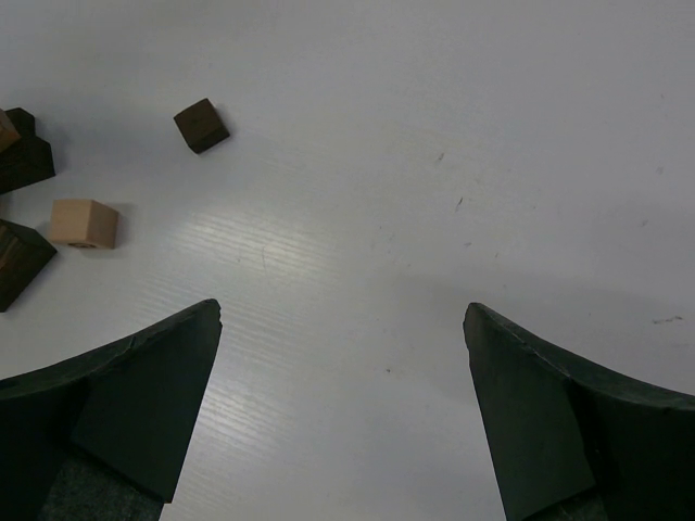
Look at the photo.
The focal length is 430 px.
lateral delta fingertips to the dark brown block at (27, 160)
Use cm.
left by 23.4

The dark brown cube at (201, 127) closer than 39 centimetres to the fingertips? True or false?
True

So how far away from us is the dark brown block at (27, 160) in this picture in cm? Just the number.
30.6

